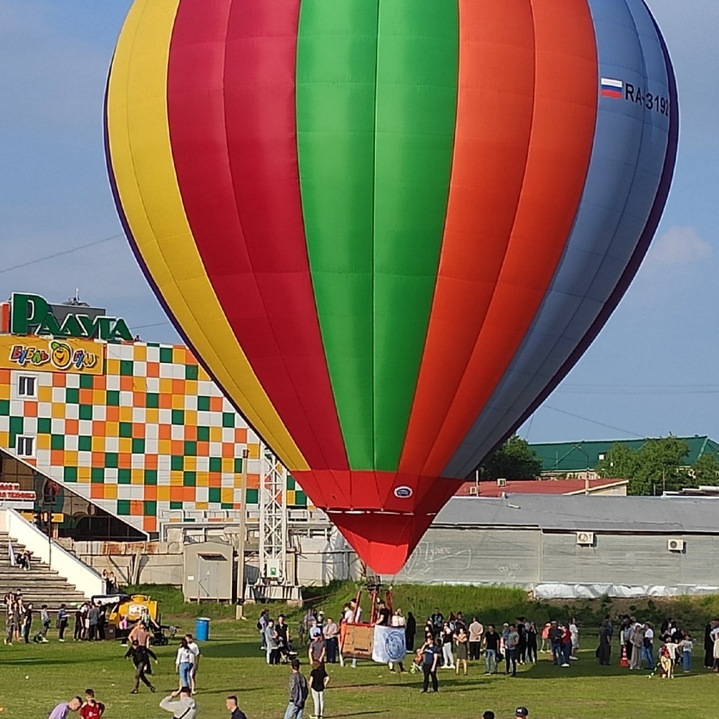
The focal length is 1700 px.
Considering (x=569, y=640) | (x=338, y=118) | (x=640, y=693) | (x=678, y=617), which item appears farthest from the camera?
(x=678, y=617)

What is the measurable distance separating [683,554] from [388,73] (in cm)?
3597

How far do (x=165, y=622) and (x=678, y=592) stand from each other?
63.4 feet

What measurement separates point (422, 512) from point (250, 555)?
34.6m

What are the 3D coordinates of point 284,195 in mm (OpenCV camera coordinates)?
(-1510, -3328, 34411)

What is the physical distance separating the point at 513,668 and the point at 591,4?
18.1 m

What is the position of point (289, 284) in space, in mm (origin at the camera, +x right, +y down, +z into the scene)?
(-1441, -1548, 34885)

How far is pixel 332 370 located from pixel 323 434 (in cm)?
152

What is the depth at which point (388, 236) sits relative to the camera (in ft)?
113

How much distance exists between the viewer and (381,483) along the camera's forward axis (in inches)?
1407

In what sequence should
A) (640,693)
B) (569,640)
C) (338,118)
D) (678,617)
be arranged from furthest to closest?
(678,617)
(569,640)
(640,693)
(338,118)

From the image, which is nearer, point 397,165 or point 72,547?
point 397,165

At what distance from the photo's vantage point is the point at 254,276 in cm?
3511

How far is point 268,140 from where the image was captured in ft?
113

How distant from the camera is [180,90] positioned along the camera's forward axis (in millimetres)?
35509

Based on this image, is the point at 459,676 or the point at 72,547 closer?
the point at 459,676

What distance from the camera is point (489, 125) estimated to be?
3449 cm

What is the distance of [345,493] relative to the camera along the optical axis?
36041mm

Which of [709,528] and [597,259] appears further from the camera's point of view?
[709,528]

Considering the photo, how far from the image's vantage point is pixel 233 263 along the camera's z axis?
3521 centimetres

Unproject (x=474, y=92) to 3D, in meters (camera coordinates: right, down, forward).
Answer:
(2.33, -5.39, 34.41)

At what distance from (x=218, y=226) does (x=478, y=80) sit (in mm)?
6087

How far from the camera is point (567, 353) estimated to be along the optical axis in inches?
1466
